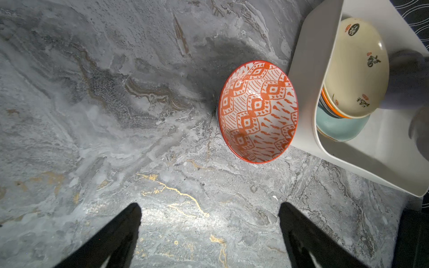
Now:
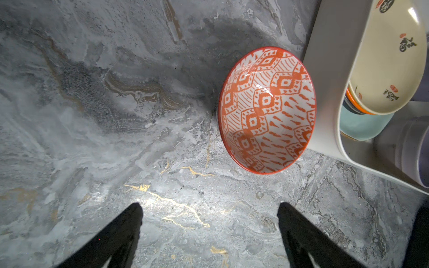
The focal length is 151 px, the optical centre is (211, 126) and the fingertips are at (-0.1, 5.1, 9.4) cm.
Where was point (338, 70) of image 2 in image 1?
[314, 79]
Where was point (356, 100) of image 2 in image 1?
[333, 105]
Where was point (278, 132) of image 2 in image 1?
[268, 131]
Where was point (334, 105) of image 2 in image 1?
[311, 107]
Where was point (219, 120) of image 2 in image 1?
[218, 119]
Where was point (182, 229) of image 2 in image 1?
[185, 217]
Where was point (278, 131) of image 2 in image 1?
[268, 130]
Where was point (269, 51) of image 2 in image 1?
[258, 63]
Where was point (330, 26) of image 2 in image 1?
[309, 45]
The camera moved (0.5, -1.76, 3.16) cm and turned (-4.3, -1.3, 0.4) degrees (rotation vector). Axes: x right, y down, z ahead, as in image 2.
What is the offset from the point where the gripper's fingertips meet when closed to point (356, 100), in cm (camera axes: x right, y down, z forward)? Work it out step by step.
In image 1: (333, 105)
Lens distortion: small
With the camera's turn undone = (333, 105) rotated by (4.3, 1.3, -0.4) degrees = (340, 92)
Parallax in x = 340 − 356 = -16 px
Pixels from centre = 340 − 211 = 129 px
Depth = (focal length × move right − pixels from centre × move ahead) ÷ parallax = (151 × 0.5 − 129 × 3.16) ÷ (-16) = (75.5 − 407.64) ÷ (-16) = -332.14 ÷ (-16) = 20.8 cm
Right of the camera ≈ 20.1 cm
Down from the camera ≈ -3.3 cm
From the fingertips = (right, down, depth) − fingertips = (20.1, -3.3, 20.8) − (-0.1, 5.1, 9.4) = (20.2, -8.4, 11.4) cm
Would closing now pinch that exact spot? no
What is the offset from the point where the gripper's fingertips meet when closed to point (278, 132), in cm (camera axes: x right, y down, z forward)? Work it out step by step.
In image 1: (268, 131)
Lens distortion: small
With the camera's turn undone = (268, 131) rotated by (4.3, 1.3, -0.4) degrees = (272, 119)
Parallax in y = 119 − 132 = -13 px
Pixels from centre = 119 − 126 = -7 px
Depth = (focal length × move down − pixels from centre × move ahead) ÷ parallax = (151 × (-1.76) − (-7) × 3.16) ÷ (-13) = (-265.76 − (-22.12)) ÷ (-13) = -243.64 ÷ (-13) = 18.7 cm
Right of the camera = (x − centre x) × depth ÷ focal length = (278 − 211) × 18.7 ÷ 151 = 8.3 cm
Down from the camera = (y − centre y) × depth ÷ focal length = (132 − 126) × 18.7 ÷ 151 = 0.7 cm
From the fingertips = (right, down, depth) − fingertips = (8.3, 0.7, 18.7) − (-0.1, 5.1, 9.4) = (8.4, -4.4, 9.3) cm
Would closing now pinch that exact spot? no
